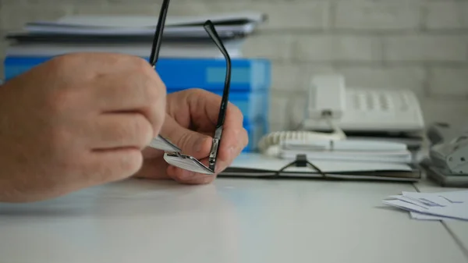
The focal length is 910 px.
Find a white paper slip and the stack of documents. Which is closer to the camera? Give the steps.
White paper slip: pixel (428, 217), depth: about 83.2 cm
Stack of documents: pixel (135, 35), depth: about 118.7 cm
Compare the depths: 83.2 < 118.7
Closer: white paper slip
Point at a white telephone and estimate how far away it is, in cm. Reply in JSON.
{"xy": [347, 114], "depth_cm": 125.7}
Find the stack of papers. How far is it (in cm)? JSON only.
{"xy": [347, 151], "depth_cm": 111.0}
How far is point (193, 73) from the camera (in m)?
1.19
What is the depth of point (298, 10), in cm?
141.6
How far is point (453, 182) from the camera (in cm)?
98.6
